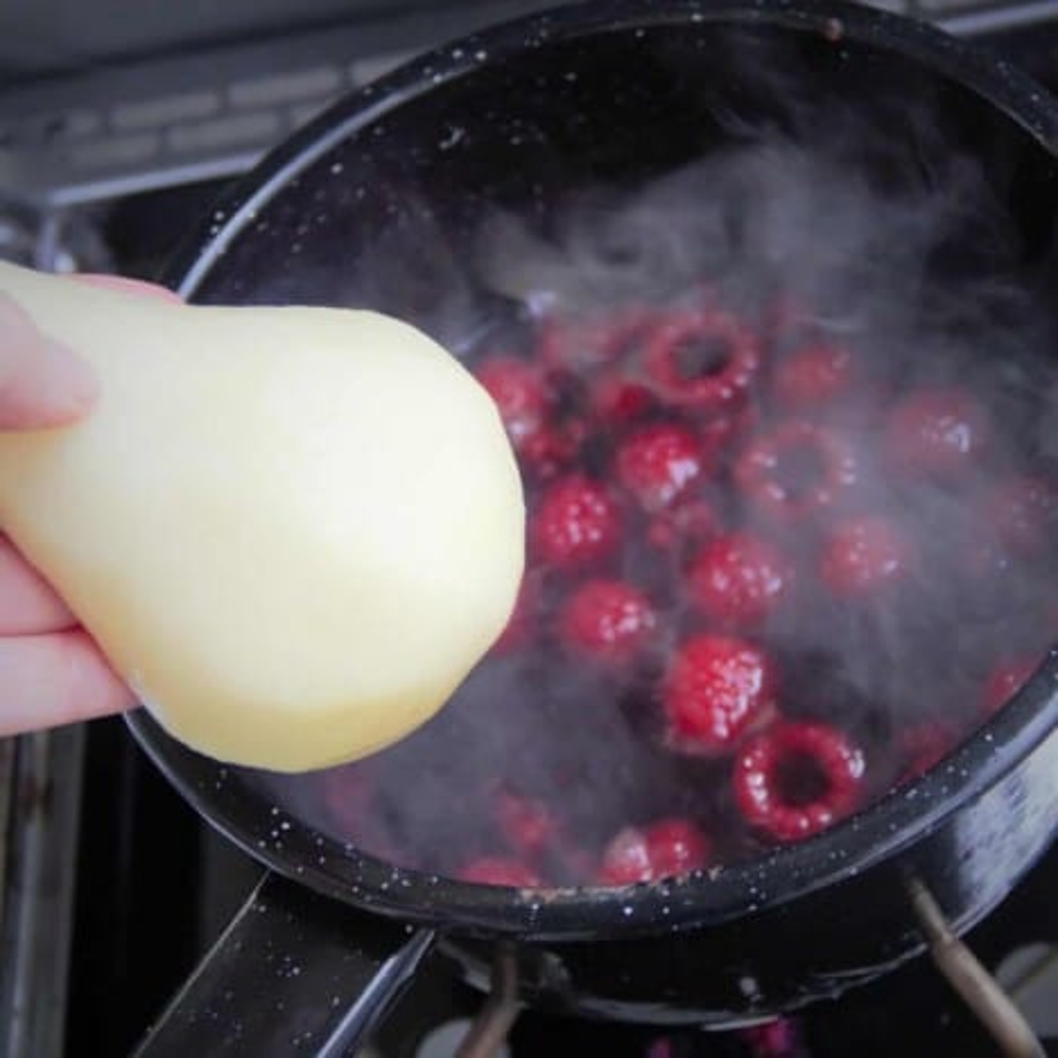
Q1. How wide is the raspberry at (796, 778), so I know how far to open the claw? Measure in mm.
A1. 20 mm

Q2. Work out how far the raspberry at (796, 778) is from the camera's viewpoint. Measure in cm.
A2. 38.3 cm

